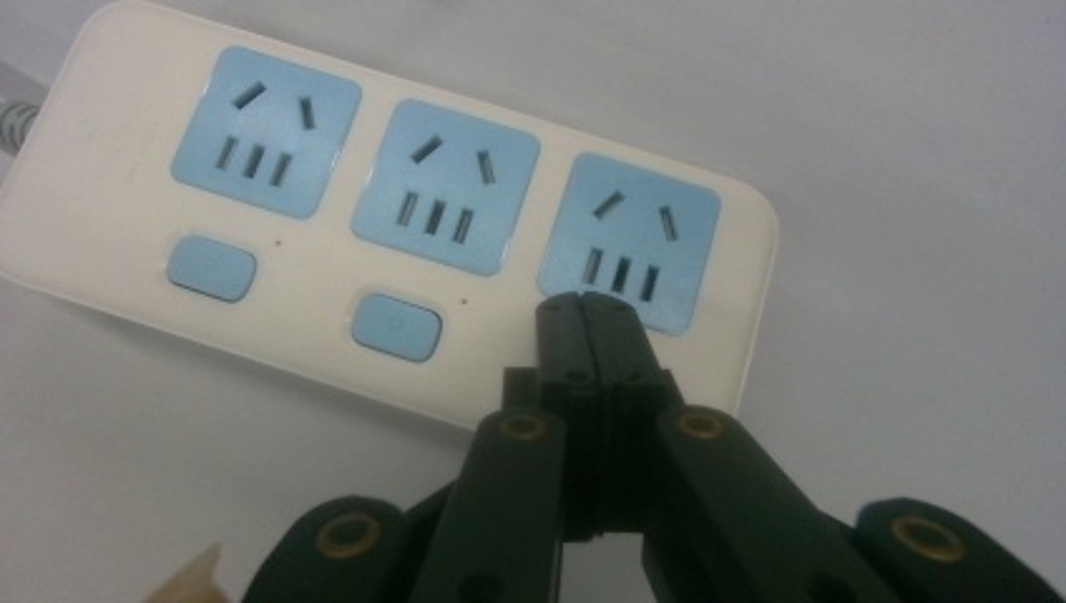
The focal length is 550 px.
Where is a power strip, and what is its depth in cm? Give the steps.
Pixel: (290, 207)
Edges: (35, 130), (749, 348)
Span in pixels = sqrt((749 - 35)^2 + (348 - 130)^2) = 747 px
Real span ≈ 16.3 cm
Distance from the camera = focal length * real span / span in pixels = 550 * 16.3 / 747 = 12.0 cm
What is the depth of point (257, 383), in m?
0.140
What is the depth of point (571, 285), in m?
0.117
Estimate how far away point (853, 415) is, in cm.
14.4
